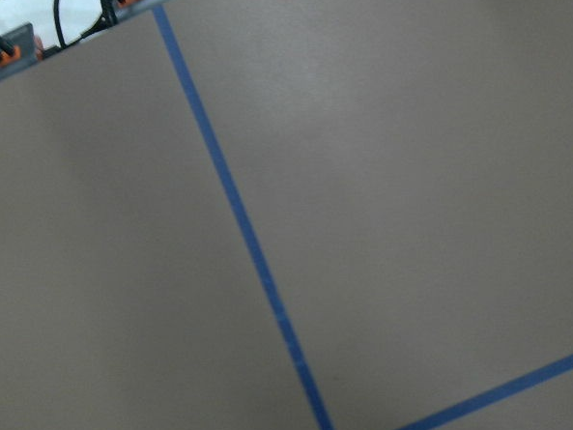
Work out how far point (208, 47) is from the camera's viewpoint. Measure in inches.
around 14.8 in
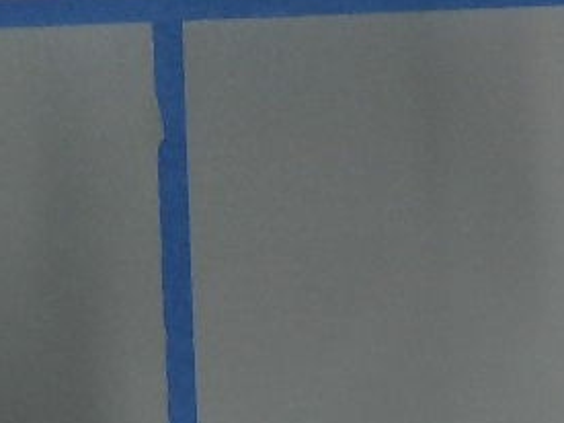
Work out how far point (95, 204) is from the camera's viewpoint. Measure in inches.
around 12.4 in
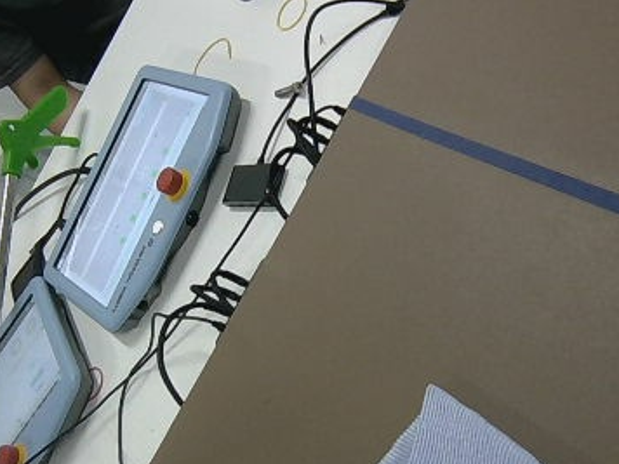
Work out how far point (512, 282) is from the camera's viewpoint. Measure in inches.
around 18.0 in
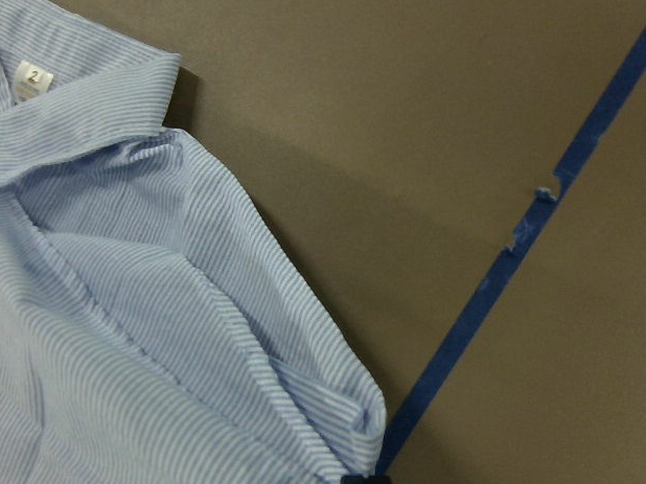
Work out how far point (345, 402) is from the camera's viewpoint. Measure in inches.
around 6.9 in
